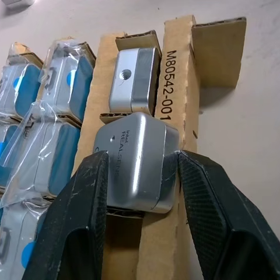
**Question:** Distance of the cardboard divider tray at (177,76) from the lens?
A: 25cm
B: 37cm
C: 17cm
D: 12cm
**Answer:** D

**Question:** How much farther from the viewer is pixel (191,102) than pixel (168,187)? No need to be exact.
**Answer:** 2cm.

**Question:** Depth check: which is nearer the camera, pixel (120,134) or pixel (8,105)?
A: pixel (120,134)
B: pixel (8,105)
**Answer:** A

